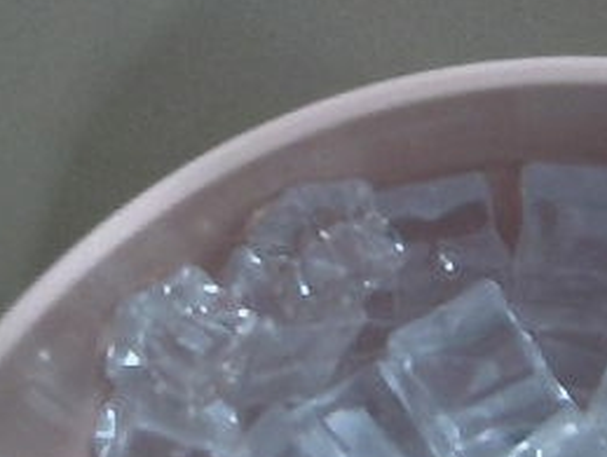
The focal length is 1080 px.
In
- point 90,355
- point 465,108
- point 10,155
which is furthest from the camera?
point 10,155

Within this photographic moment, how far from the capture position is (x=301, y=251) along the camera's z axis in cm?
19.2

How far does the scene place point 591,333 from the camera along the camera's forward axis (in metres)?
0.194

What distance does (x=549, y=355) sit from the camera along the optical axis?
0.193m

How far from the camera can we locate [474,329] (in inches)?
7.55

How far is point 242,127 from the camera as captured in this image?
0.236 m

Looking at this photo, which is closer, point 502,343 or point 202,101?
point 502,343

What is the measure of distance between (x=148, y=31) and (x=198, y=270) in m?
0.068

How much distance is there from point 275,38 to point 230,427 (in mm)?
86

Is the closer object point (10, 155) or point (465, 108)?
point (465, 108)

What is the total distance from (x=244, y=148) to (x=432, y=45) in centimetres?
10.7

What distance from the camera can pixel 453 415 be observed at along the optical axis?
192 mm

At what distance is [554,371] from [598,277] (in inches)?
0.72

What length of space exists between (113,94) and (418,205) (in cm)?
7.7

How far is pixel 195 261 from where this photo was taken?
0.188 m

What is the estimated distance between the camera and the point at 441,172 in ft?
0.630

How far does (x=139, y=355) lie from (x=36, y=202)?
6.2 centimetres

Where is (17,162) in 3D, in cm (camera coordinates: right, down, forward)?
(-6.3, -1.4, 23.4)

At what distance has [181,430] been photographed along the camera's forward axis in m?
0.195

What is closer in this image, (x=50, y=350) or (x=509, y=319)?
(x=50, y=350)

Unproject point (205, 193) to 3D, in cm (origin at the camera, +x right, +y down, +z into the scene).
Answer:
(-1.4, -0.5, 14.8)

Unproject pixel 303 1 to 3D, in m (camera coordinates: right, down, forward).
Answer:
(0.000, -0.050, 0.234)

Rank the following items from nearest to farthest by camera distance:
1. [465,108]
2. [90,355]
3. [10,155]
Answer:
[465,108] < [90,355] < [10,155]
